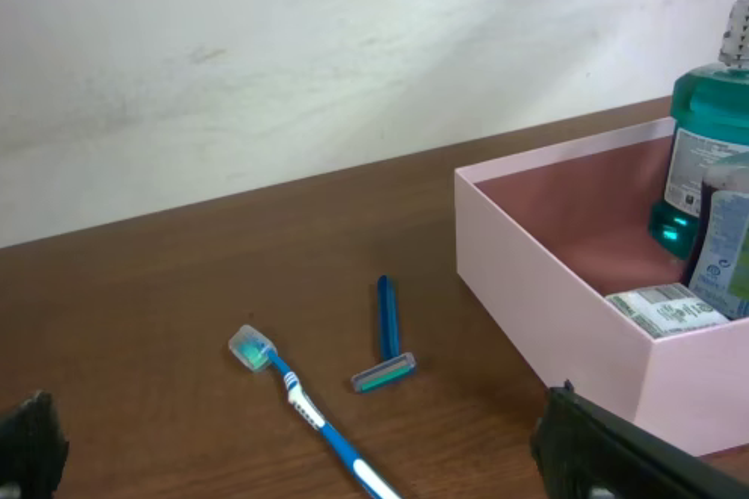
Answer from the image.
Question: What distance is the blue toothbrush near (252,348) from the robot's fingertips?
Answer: 26.6 centimetres

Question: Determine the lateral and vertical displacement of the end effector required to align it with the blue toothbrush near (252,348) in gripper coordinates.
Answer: left by 3.6 centimetres, down by 15.3 centimetres

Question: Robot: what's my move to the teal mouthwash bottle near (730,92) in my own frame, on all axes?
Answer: right by 26.0 centimetres, up by 2.4 centimetres, forward by 23.6 centimetres

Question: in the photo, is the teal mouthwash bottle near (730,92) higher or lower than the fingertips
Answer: higher

